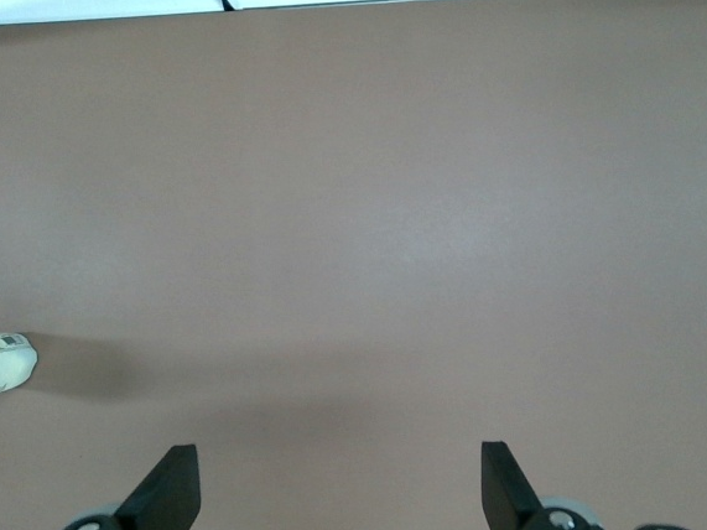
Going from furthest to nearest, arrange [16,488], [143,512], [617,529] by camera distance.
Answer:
[16,488] → [617,529] → [143,512]

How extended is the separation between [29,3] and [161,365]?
0.502m

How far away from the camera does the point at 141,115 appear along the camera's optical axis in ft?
2.131

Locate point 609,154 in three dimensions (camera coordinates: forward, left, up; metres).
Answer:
(0.610, -0.333, 0.144)

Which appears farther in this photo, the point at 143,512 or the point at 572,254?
the point at 572,254

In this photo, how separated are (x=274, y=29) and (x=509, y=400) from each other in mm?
577

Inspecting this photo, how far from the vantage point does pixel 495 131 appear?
0.620 meters

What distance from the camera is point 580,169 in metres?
0.611

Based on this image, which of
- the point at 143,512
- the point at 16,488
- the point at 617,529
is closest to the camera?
the point at 143,512

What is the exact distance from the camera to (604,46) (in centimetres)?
61.8

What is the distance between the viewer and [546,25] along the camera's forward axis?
2.047 feet

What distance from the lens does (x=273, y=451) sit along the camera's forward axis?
0.617m

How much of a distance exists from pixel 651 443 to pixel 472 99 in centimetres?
50.1

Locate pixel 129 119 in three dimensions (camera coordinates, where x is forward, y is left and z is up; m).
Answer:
(0.650, 0.298, 0.193)

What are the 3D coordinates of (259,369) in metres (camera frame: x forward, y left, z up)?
(0.624, 0.122, -0.136)

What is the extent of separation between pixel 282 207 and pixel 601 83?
0.446 metres

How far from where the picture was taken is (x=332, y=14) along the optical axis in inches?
25.30

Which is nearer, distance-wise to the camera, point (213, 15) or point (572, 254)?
point (572, 254)

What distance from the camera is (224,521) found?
61.6 centimetres

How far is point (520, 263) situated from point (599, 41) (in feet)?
1.019

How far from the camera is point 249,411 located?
0.622 metres

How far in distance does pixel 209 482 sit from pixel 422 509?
0.278m

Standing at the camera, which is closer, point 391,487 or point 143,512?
point 143,512
